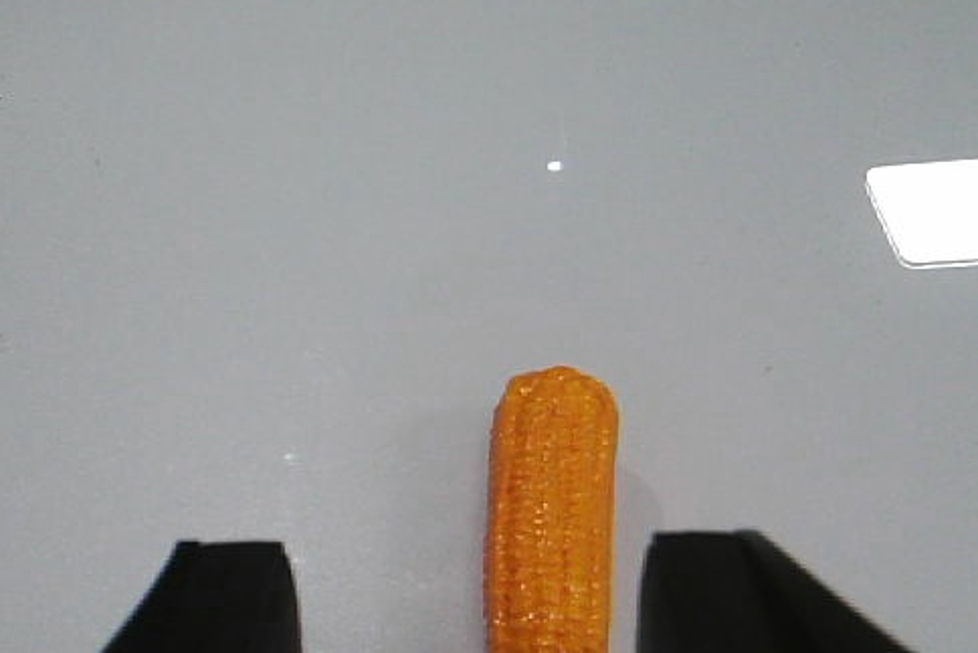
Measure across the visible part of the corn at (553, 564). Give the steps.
Real size ≈ 4.0 cm
Edges: (485, 562), (610, 566)
Apparent size = √((610 - 485)² + (566 - 562)²) = 125 px
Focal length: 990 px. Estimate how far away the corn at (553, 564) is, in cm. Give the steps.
Distance = focal length × real size / apparent size = 990 × 4.0 / 125 = 31.7 cm
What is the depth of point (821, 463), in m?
0.376
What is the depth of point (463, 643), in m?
0.342
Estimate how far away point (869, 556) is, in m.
0.348
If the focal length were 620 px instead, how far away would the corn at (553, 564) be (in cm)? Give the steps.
Distance = focal length × real size / apparent size = 620 × 4.0 / 125 = 19.8 cm
